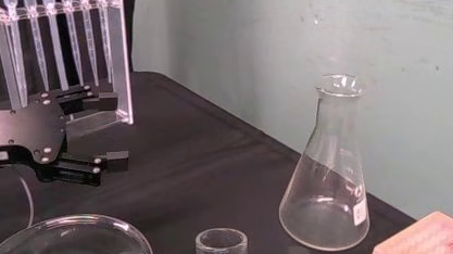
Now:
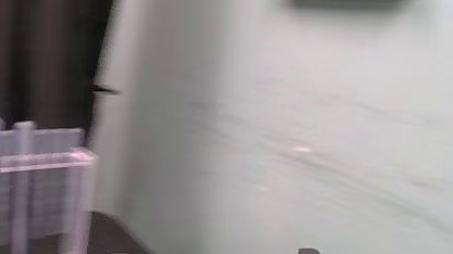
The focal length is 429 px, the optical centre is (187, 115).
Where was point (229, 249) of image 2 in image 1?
[285, 97]
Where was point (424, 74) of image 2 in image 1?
out of view
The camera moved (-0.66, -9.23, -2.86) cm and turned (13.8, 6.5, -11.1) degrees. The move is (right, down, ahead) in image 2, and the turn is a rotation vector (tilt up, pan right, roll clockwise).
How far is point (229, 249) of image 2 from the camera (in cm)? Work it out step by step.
Same point in image 1: (285, 97)
Lens distortion: small
Corrected for the turn = (285, 97) rotated by (-13.8, -6.5, 11.1) degrees = (228, 215)
Shift in y = 215 - 249 = -34 px
Pixels from centre = 215 - 115 = 100 px
Depth = (focal length * move down - pixels from centre * move ahead) / shift = (429 * (-9.23) - 100 * (-2.86)) / (-34) = (-3959.67 - (-286)) / (-34) = -3673.67 / (-34) = 108.0 cm
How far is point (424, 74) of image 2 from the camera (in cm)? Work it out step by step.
Same point in image 1: out of view, so can't triangulate
Estimated depth ≈ 66.7 cm
